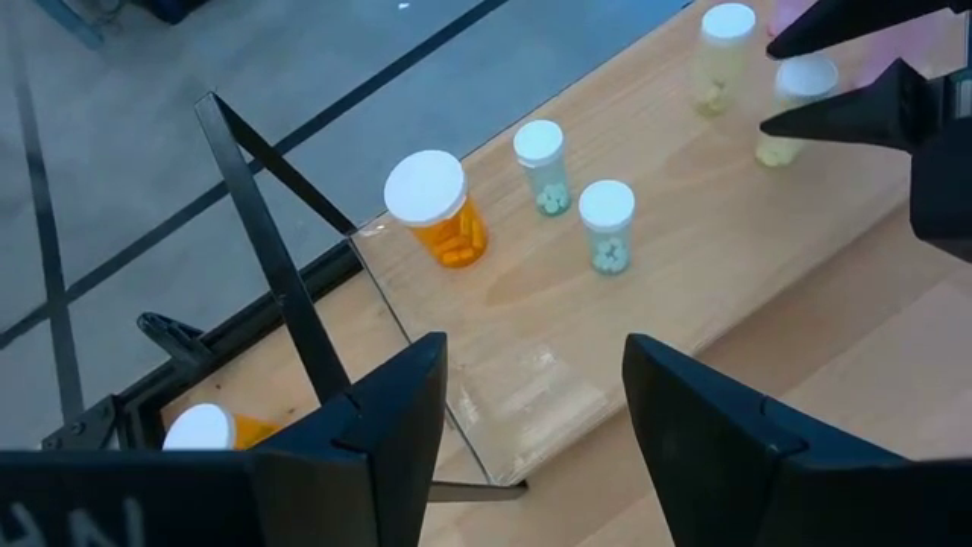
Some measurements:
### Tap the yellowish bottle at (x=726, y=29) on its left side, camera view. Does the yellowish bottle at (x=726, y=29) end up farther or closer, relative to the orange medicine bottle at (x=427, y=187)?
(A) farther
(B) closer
A

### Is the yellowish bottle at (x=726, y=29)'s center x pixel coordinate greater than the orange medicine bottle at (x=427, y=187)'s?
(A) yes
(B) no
A

